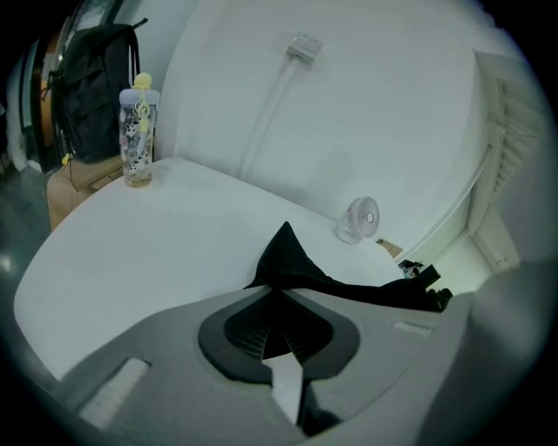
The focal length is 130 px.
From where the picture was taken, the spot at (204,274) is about 18.4 cm away.
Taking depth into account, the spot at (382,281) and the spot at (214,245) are 55.6 cm apart.
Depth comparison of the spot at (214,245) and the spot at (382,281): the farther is the spot at (382,281).
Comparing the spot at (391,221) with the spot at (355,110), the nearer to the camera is the spot at (355,110).
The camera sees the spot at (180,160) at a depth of 39.9 cm.
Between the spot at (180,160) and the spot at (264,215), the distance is 37.8 cm.
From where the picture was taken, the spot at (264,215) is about 37.0 cm away.
